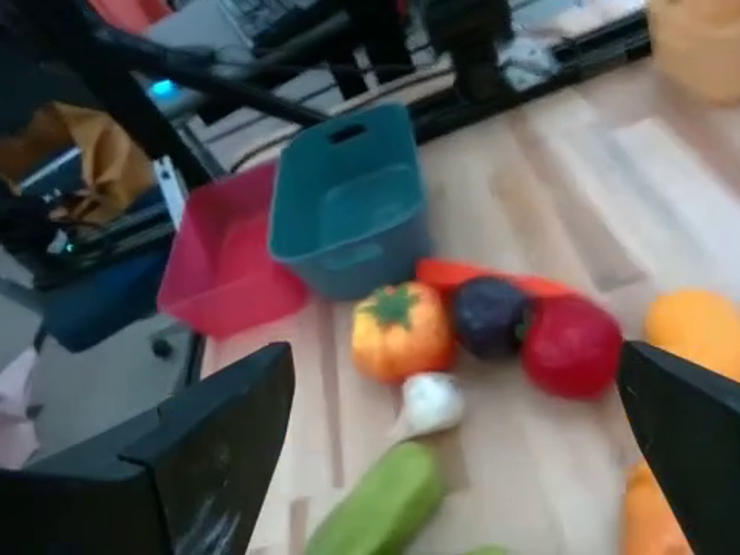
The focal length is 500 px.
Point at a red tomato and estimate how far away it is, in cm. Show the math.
Pixel: (574, 339)
Opposite edges: (560, 394), (584, 300)
Size in the image = sqrt((584 - 560)^2 + (394 - 300)^2) = 97 px
Actual size ≈ 6.2 cm
Depth = focal length * actual size / size in the image = 500 * 6.2 / 97 = 32.0 cm
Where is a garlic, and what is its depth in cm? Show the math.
Pixel: (432, 409)
Opposite edges: (417, 374), (430, 431)
Size in the image = sqrt((430 - 417)^2 + (431 - 374)^2) = 58 px
Actual size ≈ 3.9 cm
Depth = focal length * actual size / size in the image = 500 * 3.9 / 58 = 33.6 cm
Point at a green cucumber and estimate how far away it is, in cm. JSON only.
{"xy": [375, 523], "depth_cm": 29.2}
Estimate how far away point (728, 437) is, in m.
0.07
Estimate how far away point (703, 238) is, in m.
0.39
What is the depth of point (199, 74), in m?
0.52
